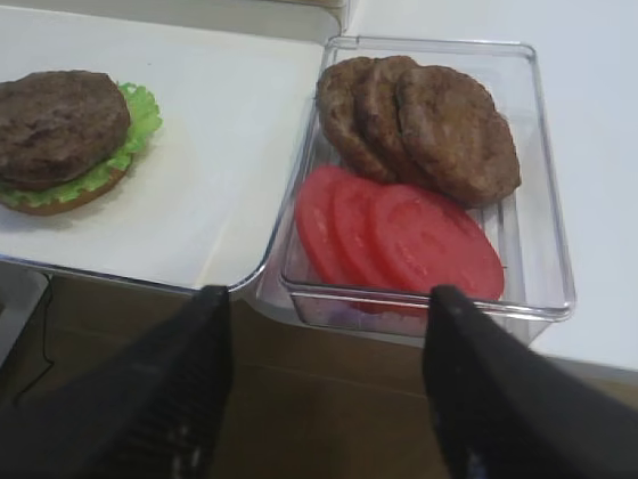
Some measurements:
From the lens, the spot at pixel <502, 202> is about 33.6 cm away.
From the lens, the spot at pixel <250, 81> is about 40.7 cm away.
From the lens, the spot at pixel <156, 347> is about 9.0 cm away.
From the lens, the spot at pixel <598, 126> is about 37.4 cm away.
